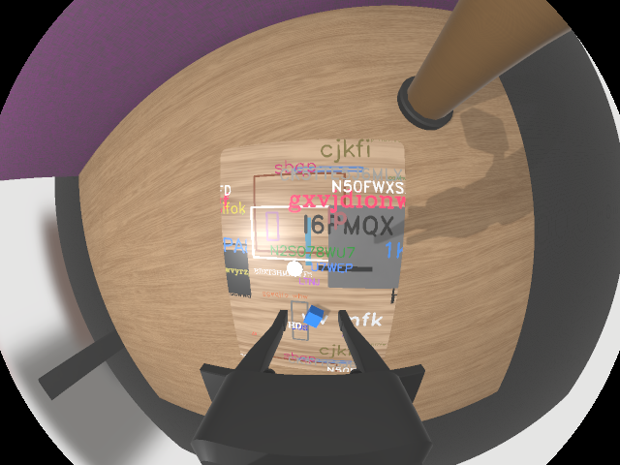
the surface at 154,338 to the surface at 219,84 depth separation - 5.5in
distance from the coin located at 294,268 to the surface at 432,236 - 8.6in
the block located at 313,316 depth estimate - 11.8in
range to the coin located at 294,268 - 12.4in
